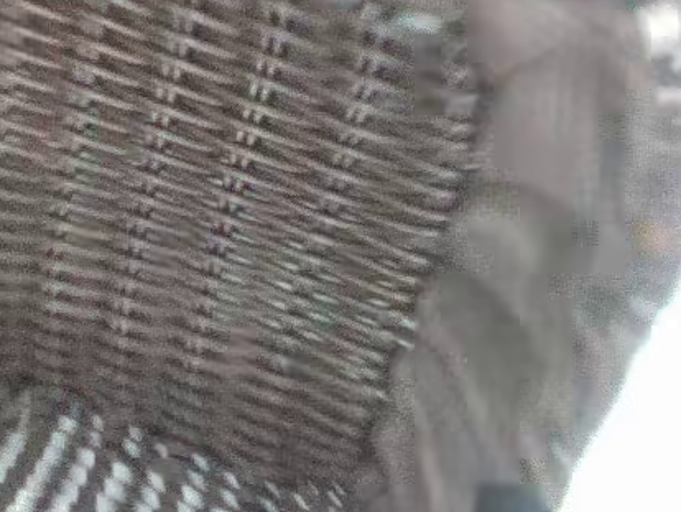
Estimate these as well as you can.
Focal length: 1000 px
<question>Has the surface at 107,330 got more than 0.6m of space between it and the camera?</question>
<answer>Nope</answer>
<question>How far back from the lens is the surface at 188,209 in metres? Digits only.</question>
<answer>0.277</answer>
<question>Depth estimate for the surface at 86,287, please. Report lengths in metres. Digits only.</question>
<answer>0.290</answer>
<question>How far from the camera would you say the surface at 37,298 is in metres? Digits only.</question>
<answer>0.294</answer>
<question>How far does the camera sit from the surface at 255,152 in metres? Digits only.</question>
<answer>0.269</answer>
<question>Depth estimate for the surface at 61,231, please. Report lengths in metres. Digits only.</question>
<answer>0.286</answer>
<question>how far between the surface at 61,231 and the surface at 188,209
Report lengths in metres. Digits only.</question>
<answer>0.040</answer>
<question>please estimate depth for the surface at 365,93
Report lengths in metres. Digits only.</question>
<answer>0.259</answer>
